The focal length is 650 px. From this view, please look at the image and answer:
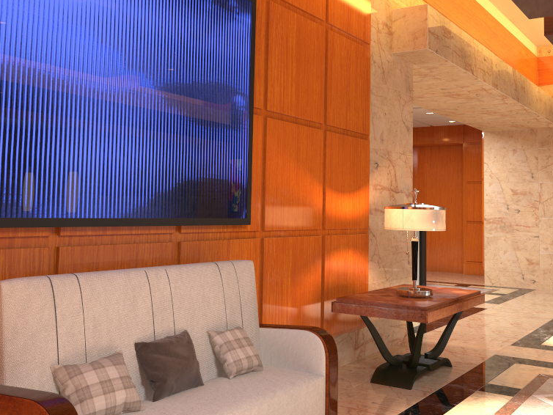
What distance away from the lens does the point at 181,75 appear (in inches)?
139

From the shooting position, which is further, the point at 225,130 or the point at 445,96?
the point at 445,96

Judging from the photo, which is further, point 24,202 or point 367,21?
point 367,21

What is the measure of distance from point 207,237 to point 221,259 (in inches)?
6.5

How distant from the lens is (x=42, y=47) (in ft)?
9.16

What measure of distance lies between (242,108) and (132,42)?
0.95 metres

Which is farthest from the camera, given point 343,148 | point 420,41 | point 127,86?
point 420,41

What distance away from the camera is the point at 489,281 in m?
11.6

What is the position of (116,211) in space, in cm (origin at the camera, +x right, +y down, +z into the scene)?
(-77, 2, 317)

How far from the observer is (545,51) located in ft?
36.4

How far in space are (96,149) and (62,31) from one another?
554 mm

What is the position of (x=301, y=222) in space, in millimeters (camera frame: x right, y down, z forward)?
(176, 106, 4663)

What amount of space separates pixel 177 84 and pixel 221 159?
1.80 ft

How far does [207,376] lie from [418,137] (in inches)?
443

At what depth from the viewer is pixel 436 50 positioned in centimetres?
605

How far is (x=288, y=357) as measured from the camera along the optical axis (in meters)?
3.62

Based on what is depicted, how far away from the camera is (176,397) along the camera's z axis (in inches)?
115

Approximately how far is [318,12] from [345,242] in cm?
181

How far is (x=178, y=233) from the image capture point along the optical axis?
3.64m

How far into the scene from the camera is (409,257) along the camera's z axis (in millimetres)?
6428

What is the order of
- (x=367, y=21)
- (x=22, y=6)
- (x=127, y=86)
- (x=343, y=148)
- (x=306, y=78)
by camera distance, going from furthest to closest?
(x=367, y=21) > (x=343, y=148) > (x=306, y=78) > (x=127, y=86) > (x=22, y=6)

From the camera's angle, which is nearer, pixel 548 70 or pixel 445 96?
pixel 445 96

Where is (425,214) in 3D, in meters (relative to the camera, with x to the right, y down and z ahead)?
(1.07, 0.05, 4.68)
